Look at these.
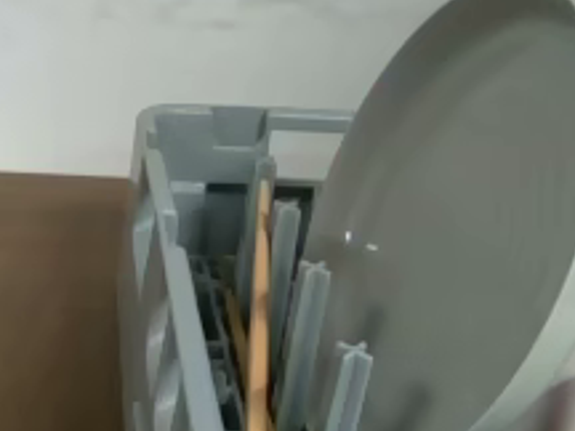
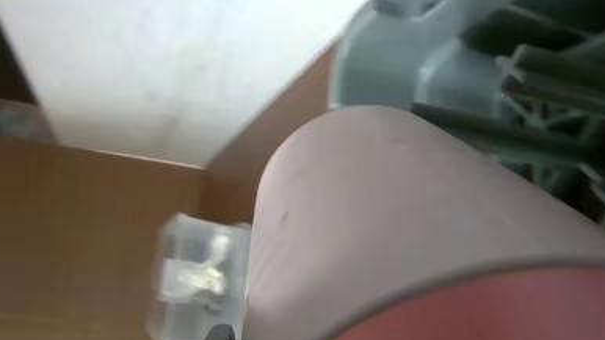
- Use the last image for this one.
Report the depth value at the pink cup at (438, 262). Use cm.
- About 7.1 cm
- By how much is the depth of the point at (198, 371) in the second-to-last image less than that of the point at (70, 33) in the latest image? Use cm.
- 32.8 cm
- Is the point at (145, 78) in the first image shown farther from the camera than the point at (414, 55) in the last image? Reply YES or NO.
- YES
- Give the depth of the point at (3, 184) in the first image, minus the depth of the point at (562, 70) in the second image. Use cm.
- 43.5 cm
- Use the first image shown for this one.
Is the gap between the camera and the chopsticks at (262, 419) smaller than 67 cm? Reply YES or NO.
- YES
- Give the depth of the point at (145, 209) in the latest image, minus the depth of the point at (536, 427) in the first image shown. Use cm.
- 87.7 cm
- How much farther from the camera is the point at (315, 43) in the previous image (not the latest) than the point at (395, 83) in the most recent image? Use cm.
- 34.7 cm
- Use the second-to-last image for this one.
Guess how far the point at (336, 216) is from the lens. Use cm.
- About 40.4 cm
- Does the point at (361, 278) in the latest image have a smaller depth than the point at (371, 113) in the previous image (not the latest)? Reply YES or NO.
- YES
